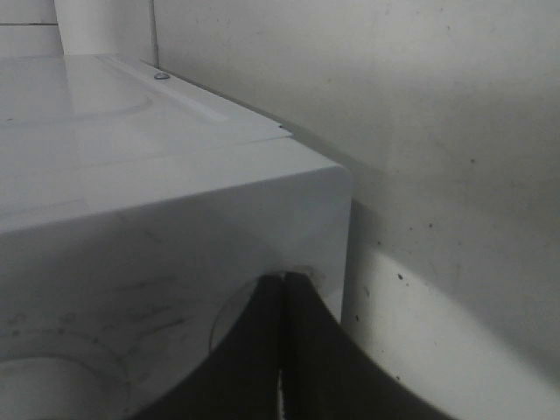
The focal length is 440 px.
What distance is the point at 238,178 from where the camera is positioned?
11.3cm

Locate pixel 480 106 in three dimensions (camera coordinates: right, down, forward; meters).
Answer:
(0.048, -0.021, 0.106)

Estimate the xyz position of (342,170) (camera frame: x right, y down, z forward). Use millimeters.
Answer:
(18, -7, 127)

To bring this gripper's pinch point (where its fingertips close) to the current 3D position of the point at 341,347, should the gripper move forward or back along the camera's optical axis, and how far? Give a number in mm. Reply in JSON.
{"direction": "back", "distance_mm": 40}

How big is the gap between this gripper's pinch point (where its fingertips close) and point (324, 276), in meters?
0.021

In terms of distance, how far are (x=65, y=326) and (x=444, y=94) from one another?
0.349ft

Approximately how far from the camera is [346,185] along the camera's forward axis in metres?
0.129

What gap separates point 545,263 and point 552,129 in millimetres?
30

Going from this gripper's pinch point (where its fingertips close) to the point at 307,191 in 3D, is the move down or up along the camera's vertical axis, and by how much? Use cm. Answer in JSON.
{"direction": "up", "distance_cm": 3.2}

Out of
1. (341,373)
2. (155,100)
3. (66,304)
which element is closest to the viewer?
(341,373)

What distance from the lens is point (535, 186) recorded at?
0.319ft

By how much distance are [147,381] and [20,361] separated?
0.100ft

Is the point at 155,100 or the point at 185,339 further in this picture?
the point at 155,100

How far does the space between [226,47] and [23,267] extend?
165 millimetres

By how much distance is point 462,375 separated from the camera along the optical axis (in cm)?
12.5

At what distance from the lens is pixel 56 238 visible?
0.091 metres

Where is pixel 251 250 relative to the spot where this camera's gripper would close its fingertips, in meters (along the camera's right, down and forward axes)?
(-0.008, -0.016, -0.003)

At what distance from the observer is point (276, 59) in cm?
18.4

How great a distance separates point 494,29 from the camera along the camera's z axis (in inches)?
3.92

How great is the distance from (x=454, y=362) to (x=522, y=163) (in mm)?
62

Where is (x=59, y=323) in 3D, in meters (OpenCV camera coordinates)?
(-0.048, 0.028, 0.096)

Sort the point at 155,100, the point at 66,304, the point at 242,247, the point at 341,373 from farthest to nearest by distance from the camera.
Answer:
1. the point at 155,100
2. the point at 242,247
3. the point at 66,304
4. the point at 341,373

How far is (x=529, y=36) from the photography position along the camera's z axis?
0.093 m

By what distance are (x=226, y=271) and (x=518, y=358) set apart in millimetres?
76

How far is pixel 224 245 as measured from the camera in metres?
0.113

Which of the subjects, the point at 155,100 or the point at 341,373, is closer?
the point at 341,373

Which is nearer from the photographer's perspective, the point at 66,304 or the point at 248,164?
the point at 66,304
